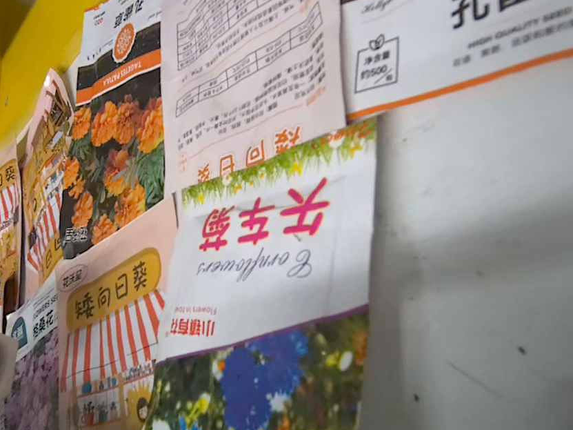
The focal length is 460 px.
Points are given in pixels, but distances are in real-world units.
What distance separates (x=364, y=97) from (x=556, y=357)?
8.9 centimetres

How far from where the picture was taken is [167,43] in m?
0.254

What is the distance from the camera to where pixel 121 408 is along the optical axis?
0.718ft

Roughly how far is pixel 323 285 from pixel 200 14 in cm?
15.4

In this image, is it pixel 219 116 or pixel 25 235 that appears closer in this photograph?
pixel 219 116

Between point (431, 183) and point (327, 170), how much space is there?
0.121ft

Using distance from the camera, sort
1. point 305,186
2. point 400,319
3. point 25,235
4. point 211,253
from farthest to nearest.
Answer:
point 25,235 > point 211,253 > point 305,186 > point 400,319

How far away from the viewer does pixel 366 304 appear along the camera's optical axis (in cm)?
14.6

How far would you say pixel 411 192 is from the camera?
0.149 m

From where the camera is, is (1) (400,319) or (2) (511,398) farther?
(1) (400,319)

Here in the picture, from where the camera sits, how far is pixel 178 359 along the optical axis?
0.184 metres

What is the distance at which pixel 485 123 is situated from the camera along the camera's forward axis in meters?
0.139

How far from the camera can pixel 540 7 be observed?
136 millimetres

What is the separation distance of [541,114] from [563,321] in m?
0.048

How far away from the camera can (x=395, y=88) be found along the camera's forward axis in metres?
0.158

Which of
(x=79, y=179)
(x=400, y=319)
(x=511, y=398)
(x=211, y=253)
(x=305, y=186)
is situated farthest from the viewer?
(x=79, y=179)

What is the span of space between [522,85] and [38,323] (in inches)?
11.66

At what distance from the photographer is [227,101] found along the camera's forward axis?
0.705 ft

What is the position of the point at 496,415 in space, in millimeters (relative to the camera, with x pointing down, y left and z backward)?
(47, -50, -123)

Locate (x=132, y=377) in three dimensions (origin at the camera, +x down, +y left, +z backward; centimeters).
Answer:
(7.5, 7.7, -21.7)

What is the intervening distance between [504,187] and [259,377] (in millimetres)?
91

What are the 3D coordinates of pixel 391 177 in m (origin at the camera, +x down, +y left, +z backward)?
(-0.010, -0.031, -0.154)
